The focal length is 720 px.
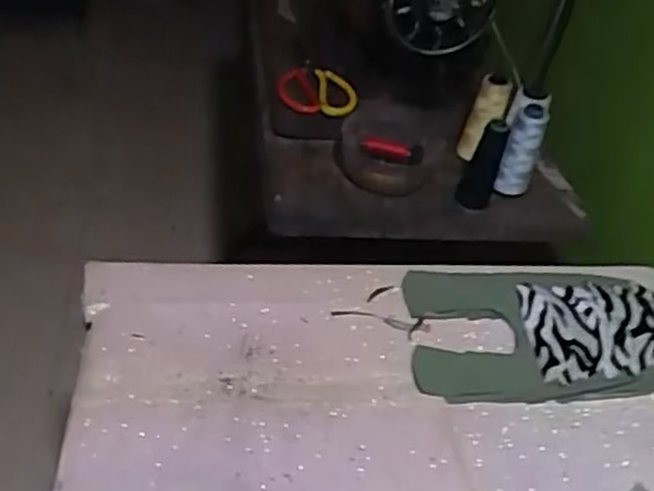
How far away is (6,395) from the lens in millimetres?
1448

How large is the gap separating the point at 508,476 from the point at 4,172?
1.635 metres

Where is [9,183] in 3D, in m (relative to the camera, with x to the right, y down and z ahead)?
(-0.841, -0.164, 1.835)

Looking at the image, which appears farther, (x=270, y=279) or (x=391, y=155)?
(x=391, y=155)

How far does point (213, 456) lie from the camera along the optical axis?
586 mm

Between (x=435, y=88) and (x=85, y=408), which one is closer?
(x=85, y=408)

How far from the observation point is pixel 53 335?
5.049 feet

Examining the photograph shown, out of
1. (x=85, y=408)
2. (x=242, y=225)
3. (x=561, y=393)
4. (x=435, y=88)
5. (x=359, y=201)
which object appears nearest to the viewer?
(x=85, y=408)

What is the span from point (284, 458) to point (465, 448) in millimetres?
156

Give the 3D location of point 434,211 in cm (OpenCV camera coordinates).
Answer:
(12.7, -4.1, 87.7)

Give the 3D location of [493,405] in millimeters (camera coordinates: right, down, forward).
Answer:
(149, 144, 669)

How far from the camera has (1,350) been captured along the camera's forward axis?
150.1cm

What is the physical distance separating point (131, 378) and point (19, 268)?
123.9 centimetres

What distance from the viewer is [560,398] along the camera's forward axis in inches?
26.92

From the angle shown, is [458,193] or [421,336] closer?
[421,336]

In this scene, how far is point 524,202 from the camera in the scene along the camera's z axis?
2.988 feet

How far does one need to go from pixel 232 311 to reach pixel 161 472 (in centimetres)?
17.6

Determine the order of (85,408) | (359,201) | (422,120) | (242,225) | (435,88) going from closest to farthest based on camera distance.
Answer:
1. (85,408)
2. (359,201)
3. (422,120)
4. (435,88)
5. (242,225)

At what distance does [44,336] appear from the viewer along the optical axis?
1.534 m

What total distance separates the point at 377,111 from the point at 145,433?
0.550 m

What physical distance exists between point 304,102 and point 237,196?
0.661 metres

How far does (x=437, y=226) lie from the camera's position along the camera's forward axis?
88.2 cm

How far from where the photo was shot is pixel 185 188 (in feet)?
5.635
